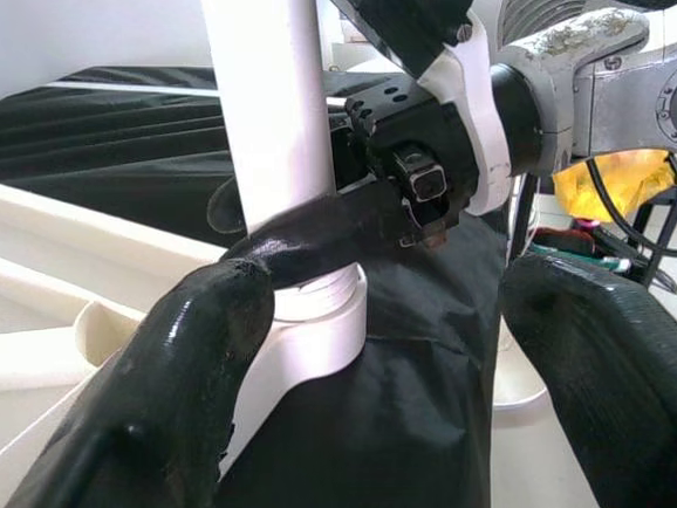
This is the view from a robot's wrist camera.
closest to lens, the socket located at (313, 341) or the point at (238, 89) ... The point at (238, 89).
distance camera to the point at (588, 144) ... 19.4 centimeters.
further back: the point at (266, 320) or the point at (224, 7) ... The point at (224, 7).
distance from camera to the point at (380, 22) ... 14.8 centimeters.
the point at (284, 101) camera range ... 15.5 centimeters.
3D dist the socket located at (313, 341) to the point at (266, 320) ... 13.0 centimeters.
